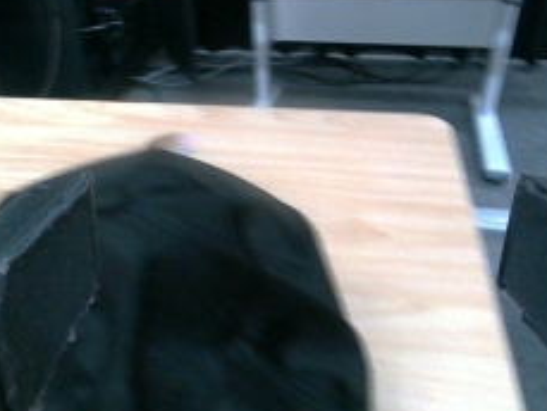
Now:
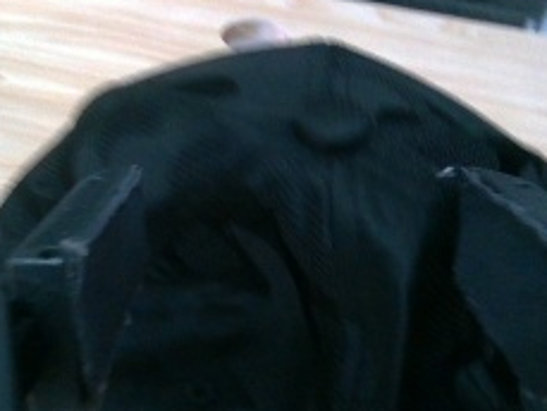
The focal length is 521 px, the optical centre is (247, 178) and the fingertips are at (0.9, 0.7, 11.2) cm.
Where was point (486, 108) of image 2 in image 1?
[351, 179]
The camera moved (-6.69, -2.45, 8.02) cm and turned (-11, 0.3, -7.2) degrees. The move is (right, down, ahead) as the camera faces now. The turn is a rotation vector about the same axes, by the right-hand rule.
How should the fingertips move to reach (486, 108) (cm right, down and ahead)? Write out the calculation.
Same point in image 1: (351, 179)
Lens distortion: small
Corrected for the turn = (351, 179) rotated by (11, -0.3, 7.2) degrees = (355, 91)
Parallax in x = 355 − 486 = -131 px
Pixels from centre = 355 − 247 = 108 px
Depth = (focal length × move right − pixels from centre × move ahead) ÷ parallax = (521 × (-6.69) − 108 × 8.02) ÷ (-131) = (-3485.49 − 866.16) ÷ (-131) = -4351.65 ÷ (-131) = 33.2 cm
Right of the camera = (x − centre x) × depth ÷ focal length = (486 − 247) × 33.2 ÷ 521 = 15.2 cm
Down from the camera = (y − centre y) × depth ÷ focal length = (108 − 178) × 33.2 ÷ 521 = -4.5 cm
From the fingertips = (right, down, depth) − fingertips = (15.2, -4.5, 33.2) − (0.9, 0.7, 11.2) = (14.3, -5.2, 22.0) cm
Between the fingers? no
